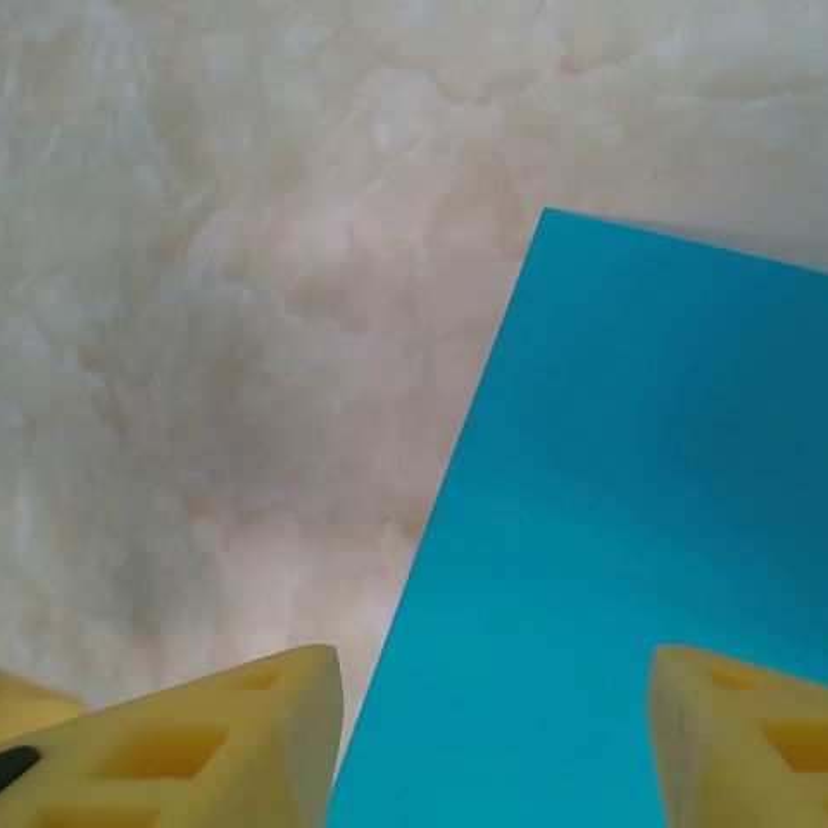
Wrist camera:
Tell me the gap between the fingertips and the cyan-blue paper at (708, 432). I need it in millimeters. 70 millimeters.
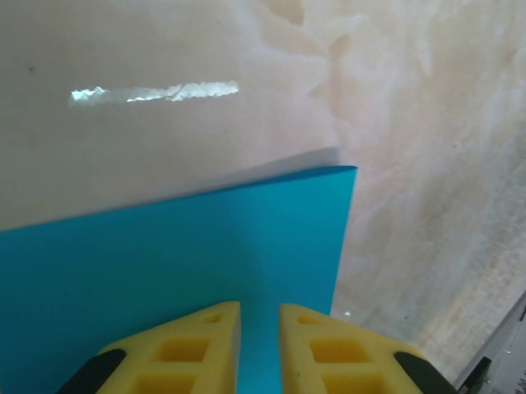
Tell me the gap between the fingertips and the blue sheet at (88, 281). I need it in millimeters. 49 millimeters.
